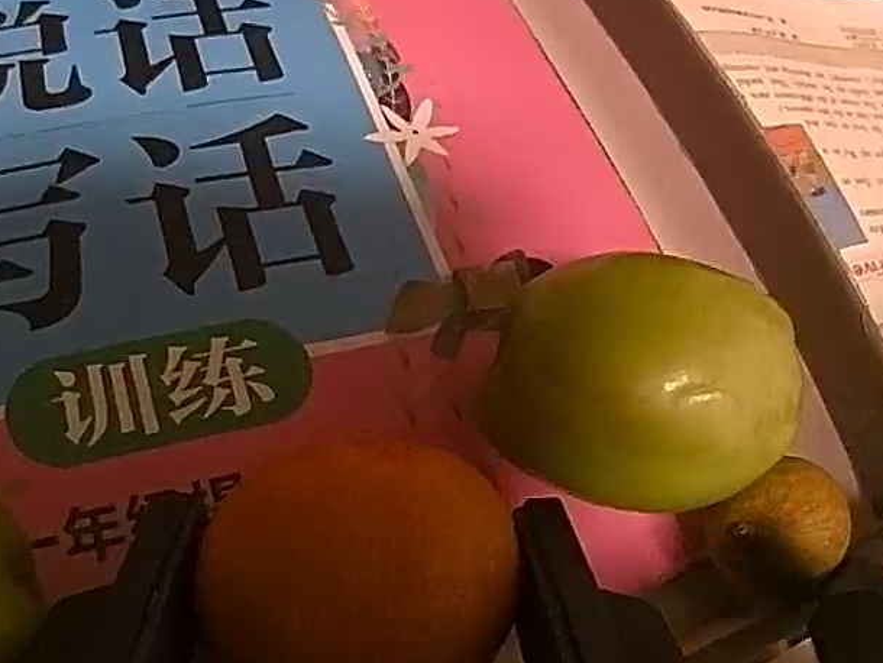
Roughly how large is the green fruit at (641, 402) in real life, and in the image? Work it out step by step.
Physical size ≈ 3.9 cm
Endpoints: (610, 507), (685, 259)
Size in the image = √((685 − 610)² + (507 − 259)²) = 259 px
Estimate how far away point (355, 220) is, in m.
0.171
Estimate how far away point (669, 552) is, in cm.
14.3
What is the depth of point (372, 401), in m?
0.151
